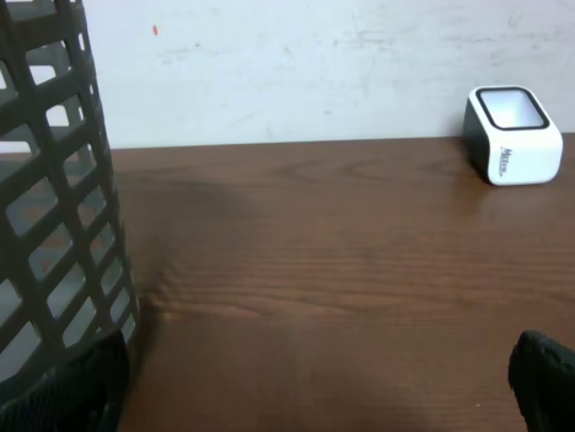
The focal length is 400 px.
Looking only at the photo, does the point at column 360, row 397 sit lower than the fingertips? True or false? true
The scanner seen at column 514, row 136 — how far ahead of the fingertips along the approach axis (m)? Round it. 0.37m
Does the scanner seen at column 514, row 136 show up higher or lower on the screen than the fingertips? higher
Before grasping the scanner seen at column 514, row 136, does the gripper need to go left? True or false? false
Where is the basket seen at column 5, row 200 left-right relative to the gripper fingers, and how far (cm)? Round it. left 11cm
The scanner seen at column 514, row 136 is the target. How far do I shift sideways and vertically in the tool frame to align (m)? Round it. right 0.22m, then down 0.05m
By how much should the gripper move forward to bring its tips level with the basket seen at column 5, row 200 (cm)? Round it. 5cm
